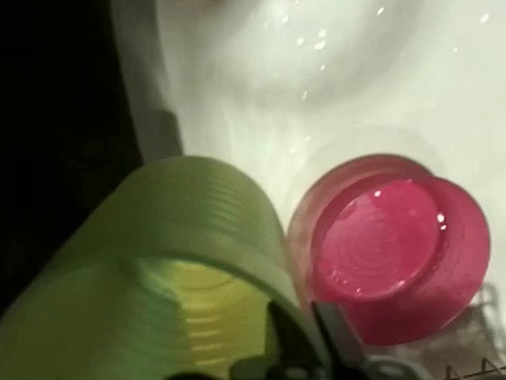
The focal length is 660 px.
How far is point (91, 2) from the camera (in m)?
0.19
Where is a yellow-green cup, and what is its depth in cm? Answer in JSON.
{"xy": [145, 288], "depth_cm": 22.4}
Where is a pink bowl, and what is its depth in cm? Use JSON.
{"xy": [386, 227], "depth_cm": 46.0}
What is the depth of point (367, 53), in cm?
41.4
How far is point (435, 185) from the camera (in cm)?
44.1
